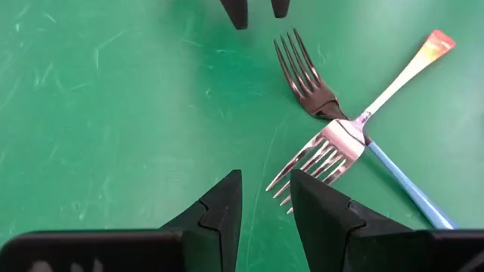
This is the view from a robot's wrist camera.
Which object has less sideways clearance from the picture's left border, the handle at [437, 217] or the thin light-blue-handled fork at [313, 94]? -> The thin light-blue-handled fork
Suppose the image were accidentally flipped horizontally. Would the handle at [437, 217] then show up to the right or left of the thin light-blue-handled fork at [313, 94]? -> Left
